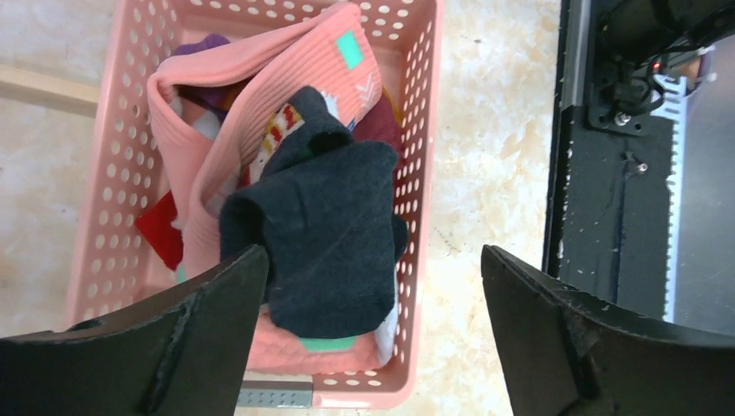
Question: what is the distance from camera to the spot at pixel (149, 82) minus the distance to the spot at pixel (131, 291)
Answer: About -5.7 centimetres.

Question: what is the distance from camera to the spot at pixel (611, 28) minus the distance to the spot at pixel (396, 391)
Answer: About 12.2 centimetres.

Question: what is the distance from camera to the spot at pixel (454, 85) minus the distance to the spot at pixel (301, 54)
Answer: About 11.9 centimetres.

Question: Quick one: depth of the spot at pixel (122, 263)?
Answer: About 25.7 centimetres.

